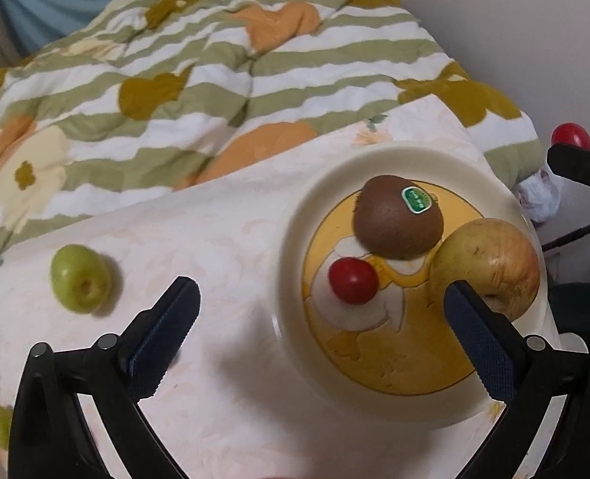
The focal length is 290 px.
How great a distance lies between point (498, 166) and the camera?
356mm

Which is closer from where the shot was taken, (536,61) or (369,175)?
(369,175)

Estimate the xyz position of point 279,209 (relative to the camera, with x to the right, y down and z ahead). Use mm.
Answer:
(-12, -23, 220)

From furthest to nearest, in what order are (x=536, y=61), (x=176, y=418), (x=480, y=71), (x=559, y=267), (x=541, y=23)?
(x=480, y=71)
(x=559, y=267)
(x=536, y=61)
(x=541, y=23)
(x=176, y=418)

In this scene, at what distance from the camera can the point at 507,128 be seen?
0.34 metres

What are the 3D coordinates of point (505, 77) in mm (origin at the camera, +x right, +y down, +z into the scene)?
(552, -411, 520)

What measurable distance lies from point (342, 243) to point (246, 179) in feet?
0.34

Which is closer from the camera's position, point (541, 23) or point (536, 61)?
point (541, 23)

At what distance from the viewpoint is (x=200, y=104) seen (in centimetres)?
41.6

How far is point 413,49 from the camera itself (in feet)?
1.72

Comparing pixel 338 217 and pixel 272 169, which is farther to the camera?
pixel 272 169

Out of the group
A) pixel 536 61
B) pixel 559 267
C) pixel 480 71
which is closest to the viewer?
pixel 536 61

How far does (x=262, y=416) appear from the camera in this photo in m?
0.17

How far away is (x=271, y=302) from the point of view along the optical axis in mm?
163

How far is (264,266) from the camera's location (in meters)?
0.21

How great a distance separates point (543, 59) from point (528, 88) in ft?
0.31

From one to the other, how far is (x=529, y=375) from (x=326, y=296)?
14.6 centimetres

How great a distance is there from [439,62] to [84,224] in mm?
696

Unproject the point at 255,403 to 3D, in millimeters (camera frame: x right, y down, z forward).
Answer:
(-29, 113, 174)

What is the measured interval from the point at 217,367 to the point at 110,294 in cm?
10.6

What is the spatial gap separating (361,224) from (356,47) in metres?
0.56

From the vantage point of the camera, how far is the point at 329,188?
0.20 meters

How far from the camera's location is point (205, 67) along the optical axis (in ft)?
1.51
